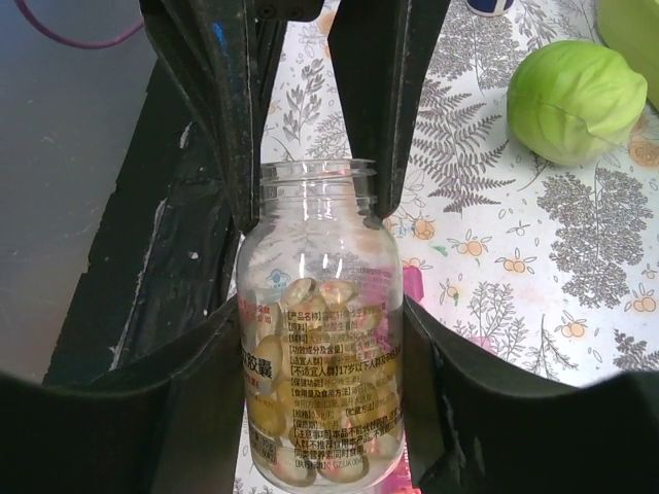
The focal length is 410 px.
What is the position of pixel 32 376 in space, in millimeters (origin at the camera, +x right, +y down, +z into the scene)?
(-233, 97, 313)

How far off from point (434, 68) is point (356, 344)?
0.380 metres

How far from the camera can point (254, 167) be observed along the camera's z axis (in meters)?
0.105

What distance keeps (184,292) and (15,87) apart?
1.074 ft

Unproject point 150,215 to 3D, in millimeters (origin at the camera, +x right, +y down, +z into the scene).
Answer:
(-161, -32, 363)

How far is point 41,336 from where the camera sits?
325 millimetres

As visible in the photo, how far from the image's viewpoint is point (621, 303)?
0.303m

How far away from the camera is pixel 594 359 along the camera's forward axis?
288 mm

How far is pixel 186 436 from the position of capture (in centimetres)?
7.6

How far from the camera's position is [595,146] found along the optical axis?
29.9 cm

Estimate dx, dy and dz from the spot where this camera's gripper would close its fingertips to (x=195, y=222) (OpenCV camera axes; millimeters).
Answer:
(-118, -45, 210)

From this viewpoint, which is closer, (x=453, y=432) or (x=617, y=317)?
(x=453, y=432)

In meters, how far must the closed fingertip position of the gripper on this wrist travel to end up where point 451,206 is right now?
0.230

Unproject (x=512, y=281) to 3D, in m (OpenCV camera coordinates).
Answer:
(0.143, 0.023, 0.316)

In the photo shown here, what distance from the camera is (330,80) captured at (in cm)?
41.2

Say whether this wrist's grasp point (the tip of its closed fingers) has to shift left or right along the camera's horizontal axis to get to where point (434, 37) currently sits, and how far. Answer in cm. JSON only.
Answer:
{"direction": "right", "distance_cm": 2.9}

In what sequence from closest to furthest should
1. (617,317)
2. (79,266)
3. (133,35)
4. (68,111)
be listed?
(617,317) < (79,266) < (68,111) < (133,35)

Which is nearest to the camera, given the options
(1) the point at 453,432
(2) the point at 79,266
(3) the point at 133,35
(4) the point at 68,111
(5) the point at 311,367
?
(1) the point at 453,432

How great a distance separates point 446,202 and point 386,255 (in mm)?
246

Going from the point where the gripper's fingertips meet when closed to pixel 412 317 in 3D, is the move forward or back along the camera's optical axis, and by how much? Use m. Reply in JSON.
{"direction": "back", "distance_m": 0.029}

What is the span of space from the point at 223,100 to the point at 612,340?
1.051ft

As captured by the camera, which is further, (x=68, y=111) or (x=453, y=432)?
(x=68, y=111)

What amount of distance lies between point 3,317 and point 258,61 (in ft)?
1.097

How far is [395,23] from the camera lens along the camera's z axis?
104 millimetres

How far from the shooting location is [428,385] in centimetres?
9.9

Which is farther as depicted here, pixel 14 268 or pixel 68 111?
pixel 68 111

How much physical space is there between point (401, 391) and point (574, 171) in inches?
12.59
